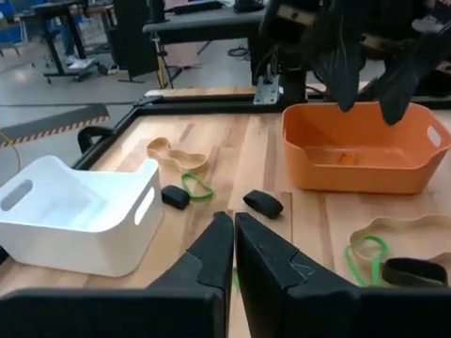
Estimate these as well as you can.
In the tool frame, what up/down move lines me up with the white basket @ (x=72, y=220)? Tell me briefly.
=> It's 0.158 meters down.
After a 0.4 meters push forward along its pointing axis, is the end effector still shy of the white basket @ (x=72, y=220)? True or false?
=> false
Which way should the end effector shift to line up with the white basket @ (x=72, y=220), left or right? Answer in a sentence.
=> Horizontally, the white basket @ (x=72, y=220) is offset from the gripper to the left.
